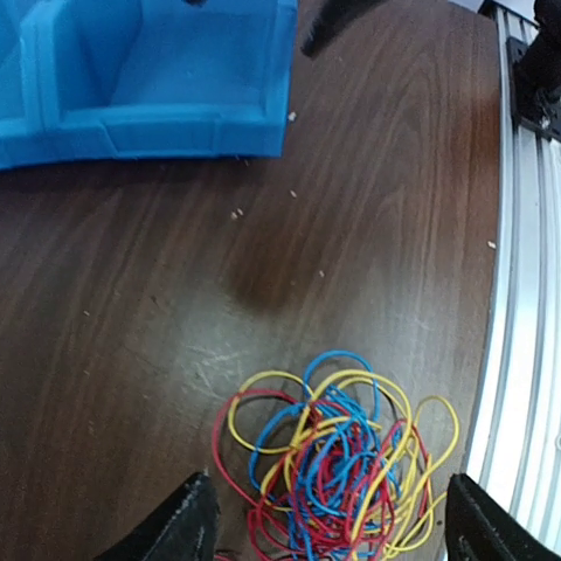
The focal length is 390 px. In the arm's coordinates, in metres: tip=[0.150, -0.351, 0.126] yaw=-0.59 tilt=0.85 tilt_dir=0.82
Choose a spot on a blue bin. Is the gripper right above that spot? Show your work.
Blue bin: pixel (53, 81)
Going straight down, the gripper lands at: (294, 475)
Gap right in the picture ≈ -0.159 m
Gap up in the picture ≈ 0.189 m
Picture right, in the arm's axes = (cos(yaw), sin(yaw)) = (cos(-0.59), sin(-0.59)) = (0.831, -0.556)
Picture up, in the arm's axes = (-sin(yaw), cos(yaw)) = (0.556, 0.831)
Move = gap right × picture right + gap up × picture up = -0.159 × (0.831, -0.556) + 0.189 × (0.556, 0.831) = (-0.027, 0.245) m
Target = tip + move = (0.150, -0.351) + (-0.027, 0.245) = (0.123, -0.106) m
Distance to move = √((-0.027)² + 0.245²) = 0.246 m
Lined up (within 0.02 m)? 0.246 ≥ 0.02, so no
